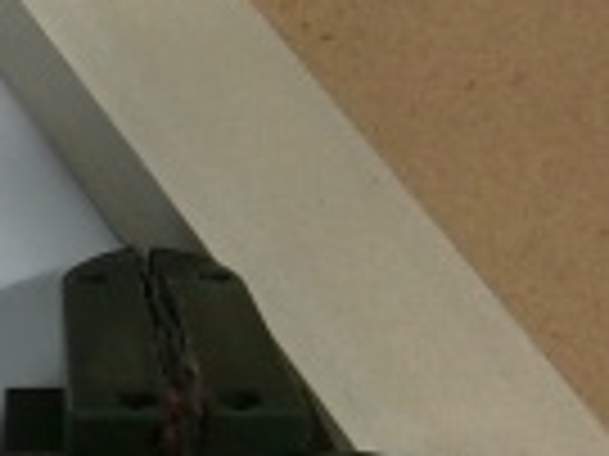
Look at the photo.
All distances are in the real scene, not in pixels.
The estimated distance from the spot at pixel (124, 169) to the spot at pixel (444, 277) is 3.5cm.
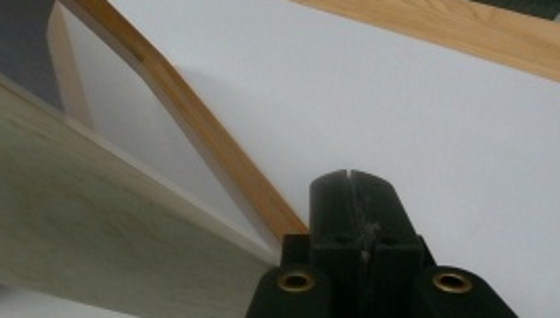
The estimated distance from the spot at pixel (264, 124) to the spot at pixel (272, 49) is 8.0cm.
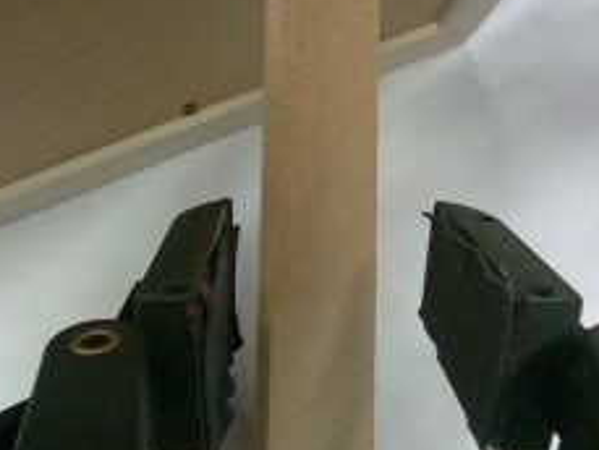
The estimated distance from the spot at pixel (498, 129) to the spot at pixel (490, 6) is 4.8cm.
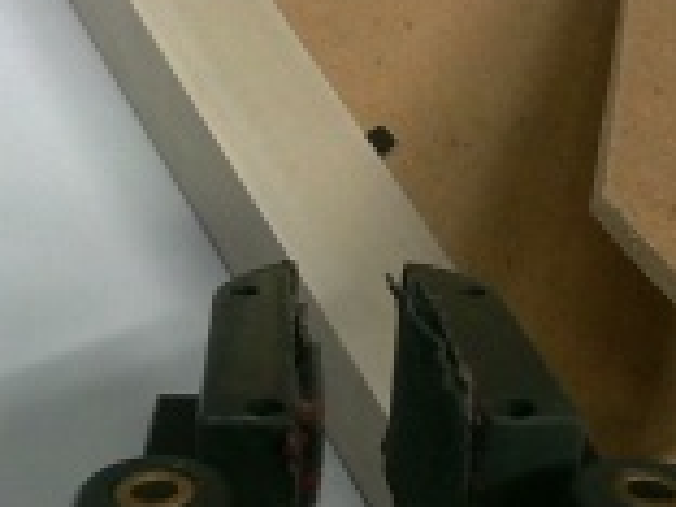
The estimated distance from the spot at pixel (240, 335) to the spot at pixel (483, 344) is 2.3cm.
